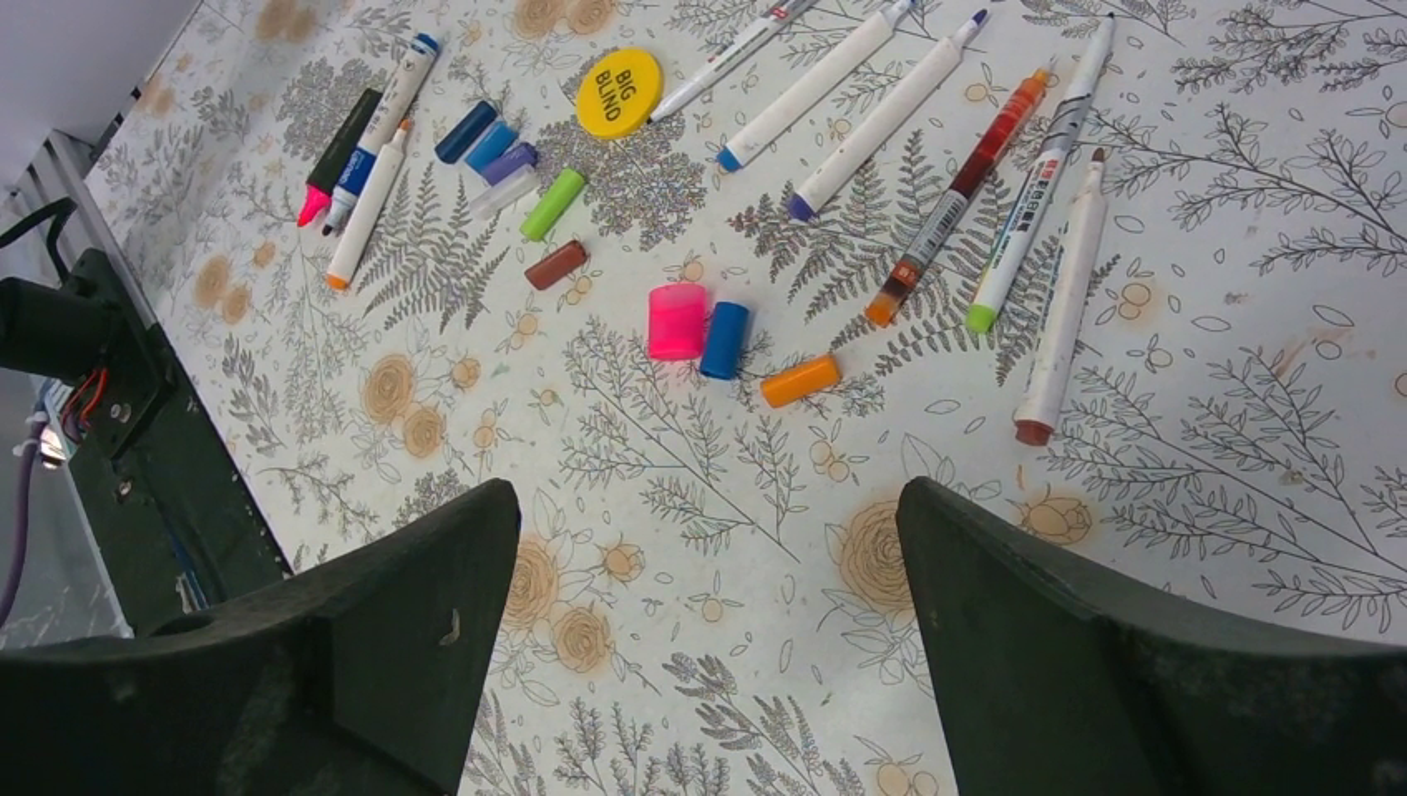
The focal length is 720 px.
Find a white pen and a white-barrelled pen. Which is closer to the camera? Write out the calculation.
White pen: at (1037, 415), depth ~ 24.3 cm
White-barrelled pen: at (871, 33), depth ~ 31.3 cm
Depths: 24.3 < 31.3
Closer to the camera: white pen
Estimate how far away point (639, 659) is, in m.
0.298
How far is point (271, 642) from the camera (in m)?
0.069
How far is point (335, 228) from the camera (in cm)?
44.7
